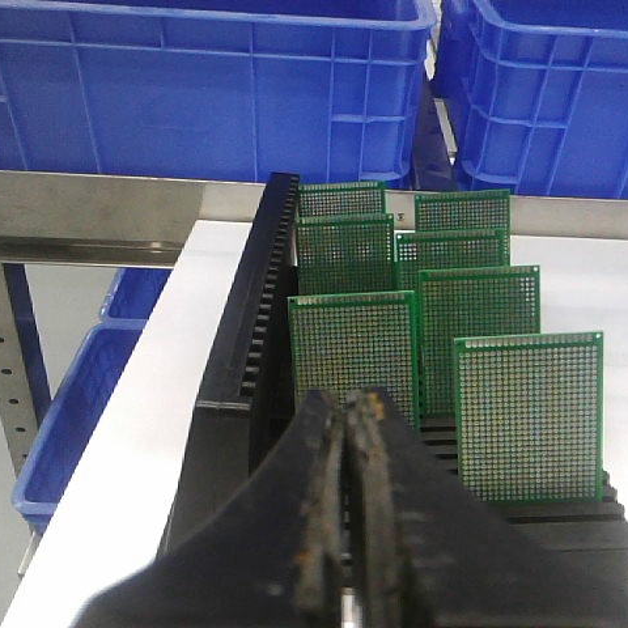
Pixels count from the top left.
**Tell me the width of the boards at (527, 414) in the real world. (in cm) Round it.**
Roughly 6 cm.

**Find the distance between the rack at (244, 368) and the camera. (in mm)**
Roughly 242 mm.

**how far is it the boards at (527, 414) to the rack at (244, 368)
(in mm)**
Roughly 121 mm.

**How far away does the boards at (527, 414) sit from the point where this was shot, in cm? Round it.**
Roughly 27 cm.

